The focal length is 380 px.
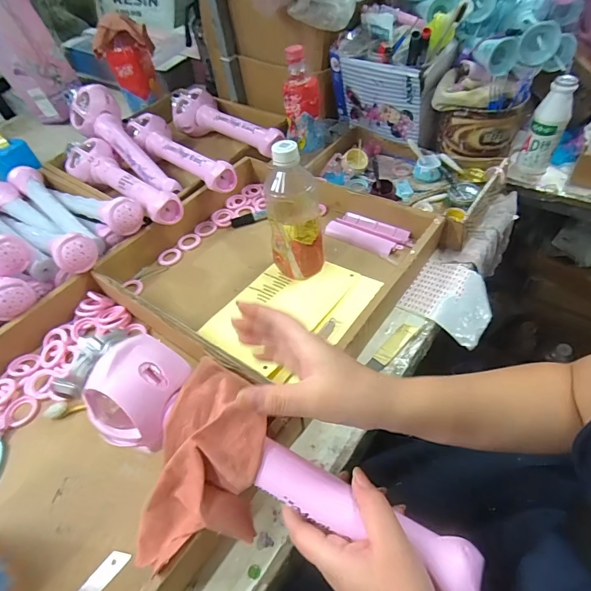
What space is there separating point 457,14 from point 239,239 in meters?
0.44

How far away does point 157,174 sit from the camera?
0.68 m

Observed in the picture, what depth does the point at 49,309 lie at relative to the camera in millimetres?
518

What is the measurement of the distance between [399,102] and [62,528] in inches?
28.88

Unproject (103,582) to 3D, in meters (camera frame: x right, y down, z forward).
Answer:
(-0.166, 0.248, 0.333)

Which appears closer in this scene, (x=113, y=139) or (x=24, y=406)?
(x=24, y=406)

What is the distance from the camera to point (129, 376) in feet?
0.98

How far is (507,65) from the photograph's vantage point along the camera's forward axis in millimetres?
596

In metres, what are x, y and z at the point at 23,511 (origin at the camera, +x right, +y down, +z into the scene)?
(-0.272, 0.216, 0.385)

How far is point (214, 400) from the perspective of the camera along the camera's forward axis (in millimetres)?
326

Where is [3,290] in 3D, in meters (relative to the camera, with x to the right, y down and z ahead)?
(-0.358, -0.006, 0.473)

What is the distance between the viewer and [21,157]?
0.72 m

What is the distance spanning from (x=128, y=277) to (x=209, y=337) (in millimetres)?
187

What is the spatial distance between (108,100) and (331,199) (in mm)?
491

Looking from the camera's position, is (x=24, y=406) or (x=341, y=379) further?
(x=24, y=406)

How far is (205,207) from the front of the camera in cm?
65.9

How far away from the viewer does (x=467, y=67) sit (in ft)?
1.99

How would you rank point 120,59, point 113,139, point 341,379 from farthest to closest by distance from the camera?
point 120,59
point 113,139
point 341,379

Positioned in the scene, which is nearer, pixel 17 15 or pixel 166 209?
pixel 166 209

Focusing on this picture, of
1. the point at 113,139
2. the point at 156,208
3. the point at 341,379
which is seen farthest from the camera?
the point at 113,139

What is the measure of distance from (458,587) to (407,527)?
46mm

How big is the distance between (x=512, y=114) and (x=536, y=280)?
403 mm

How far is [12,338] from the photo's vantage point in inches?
19.53
